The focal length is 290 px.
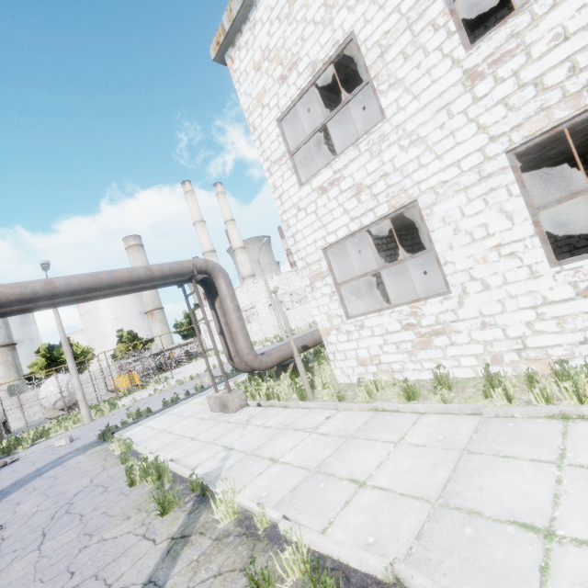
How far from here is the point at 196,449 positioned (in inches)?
294

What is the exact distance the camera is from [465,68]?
17.0 feet

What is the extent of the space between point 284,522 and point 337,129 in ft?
43.4

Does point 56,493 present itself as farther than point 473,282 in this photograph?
Yes

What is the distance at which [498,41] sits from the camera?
480 cm

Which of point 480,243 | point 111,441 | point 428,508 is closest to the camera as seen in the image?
point 428,508

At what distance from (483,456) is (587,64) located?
5.63 m

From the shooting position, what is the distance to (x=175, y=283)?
10680 mm

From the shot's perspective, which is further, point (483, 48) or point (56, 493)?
point (56, 493)

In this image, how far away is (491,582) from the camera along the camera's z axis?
7.62 feet

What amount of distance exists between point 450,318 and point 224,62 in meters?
10.5

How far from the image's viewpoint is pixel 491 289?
558cm

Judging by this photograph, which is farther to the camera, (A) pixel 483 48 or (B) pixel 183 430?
(B) pixel 183 430

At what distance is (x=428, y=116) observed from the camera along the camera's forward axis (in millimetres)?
5734

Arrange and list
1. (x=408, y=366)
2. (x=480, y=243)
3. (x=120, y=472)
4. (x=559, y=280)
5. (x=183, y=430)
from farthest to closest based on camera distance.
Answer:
(x=183, y=430) → (x=120, y=472) → (x=408, y=366) → (x=480, y=243) → (x=559, y=280)

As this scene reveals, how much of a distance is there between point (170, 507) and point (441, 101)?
8.74 metres

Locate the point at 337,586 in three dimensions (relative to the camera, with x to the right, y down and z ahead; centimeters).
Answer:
(40, 269, 271)

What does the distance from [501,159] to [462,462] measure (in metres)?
4.89

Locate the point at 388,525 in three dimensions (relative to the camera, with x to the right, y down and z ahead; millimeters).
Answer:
(1018, 2509, 3180)

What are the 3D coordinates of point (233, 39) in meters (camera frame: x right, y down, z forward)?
(-1.85, -7.82, 9.05)

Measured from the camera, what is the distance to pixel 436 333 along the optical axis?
649 centimetres

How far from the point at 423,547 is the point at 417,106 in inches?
274

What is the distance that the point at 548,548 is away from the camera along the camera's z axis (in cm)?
243
